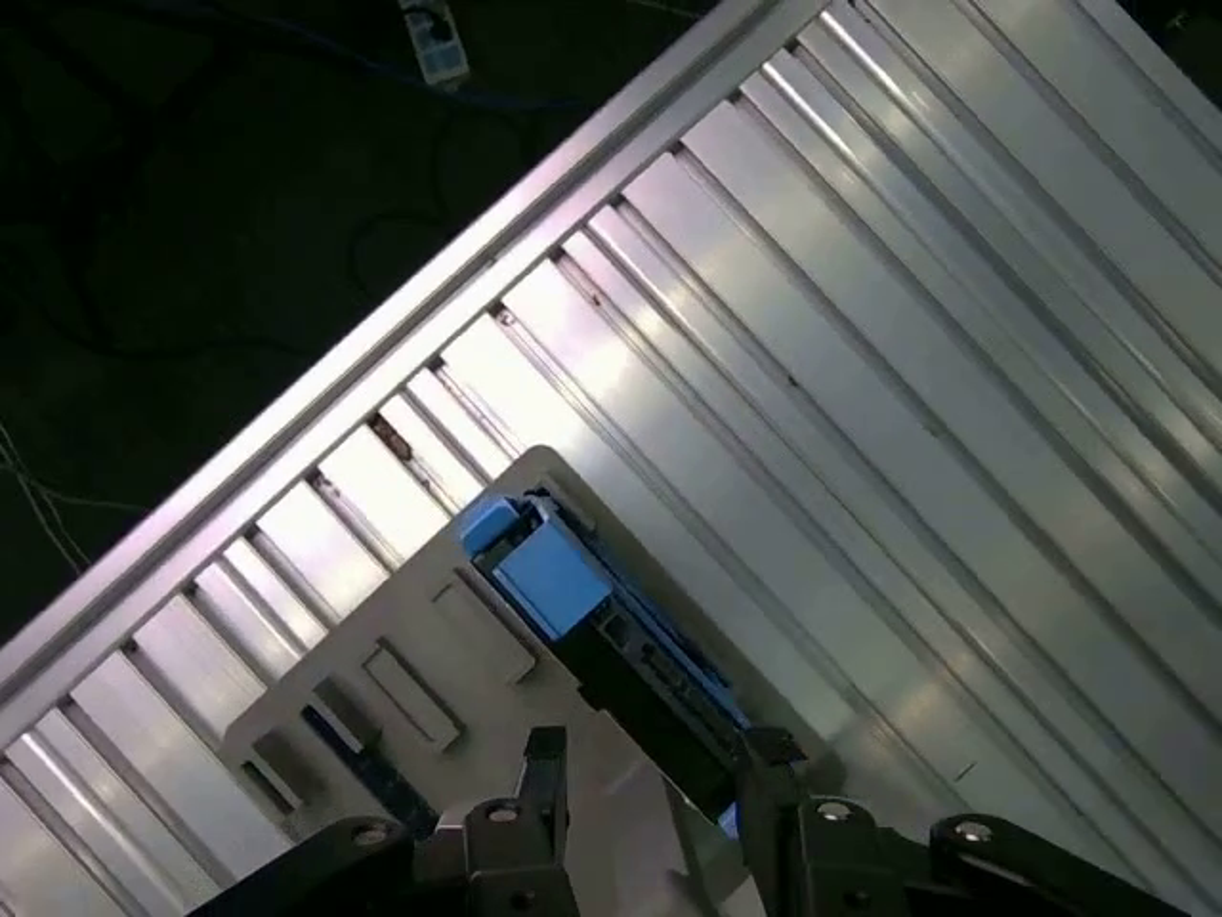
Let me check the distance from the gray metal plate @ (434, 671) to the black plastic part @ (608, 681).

16.7 cm.

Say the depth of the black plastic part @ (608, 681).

20.9 cm.

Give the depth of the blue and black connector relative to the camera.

20.9 cm.

